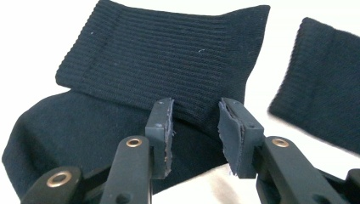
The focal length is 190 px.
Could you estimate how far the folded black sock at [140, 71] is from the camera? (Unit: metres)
0.13 m.
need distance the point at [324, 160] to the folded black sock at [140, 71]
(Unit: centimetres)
12 cm.
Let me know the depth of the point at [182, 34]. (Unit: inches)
5 in.
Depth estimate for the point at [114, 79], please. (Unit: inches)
5 in.
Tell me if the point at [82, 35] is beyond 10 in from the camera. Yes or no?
No.
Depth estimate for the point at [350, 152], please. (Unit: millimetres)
105 mm.
